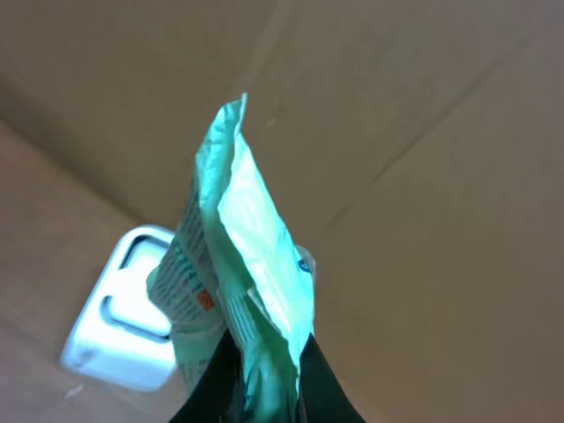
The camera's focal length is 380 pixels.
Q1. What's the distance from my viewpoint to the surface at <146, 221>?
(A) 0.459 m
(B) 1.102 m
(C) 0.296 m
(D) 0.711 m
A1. A

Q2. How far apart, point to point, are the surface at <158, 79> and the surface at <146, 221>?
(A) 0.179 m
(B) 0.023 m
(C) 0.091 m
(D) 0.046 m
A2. A

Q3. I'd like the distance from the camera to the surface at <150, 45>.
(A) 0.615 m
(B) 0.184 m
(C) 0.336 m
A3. C

